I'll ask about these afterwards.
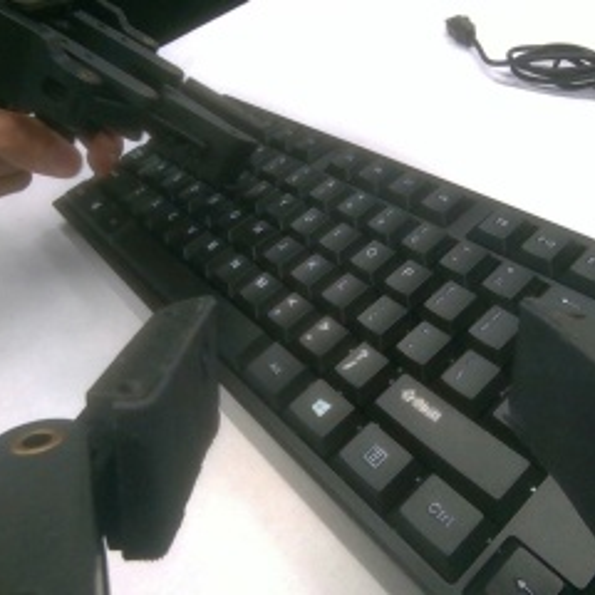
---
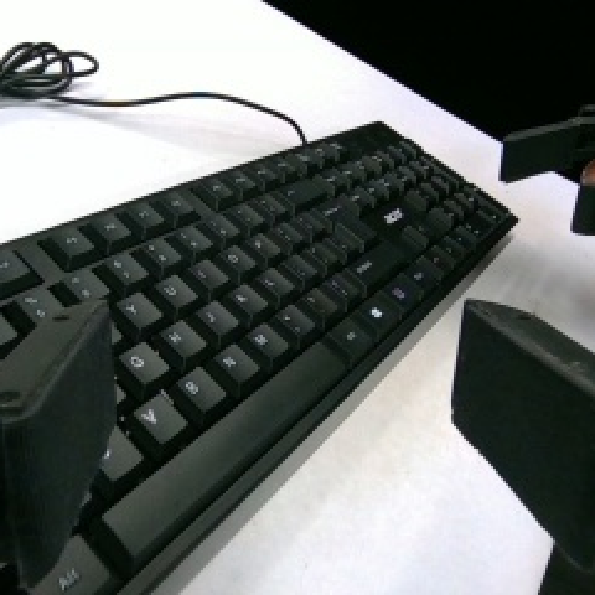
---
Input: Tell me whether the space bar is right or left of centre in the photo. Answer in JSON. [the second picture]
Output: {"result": "left"}
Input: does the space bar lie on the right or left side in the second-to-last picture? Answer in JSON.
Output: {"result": "right"}
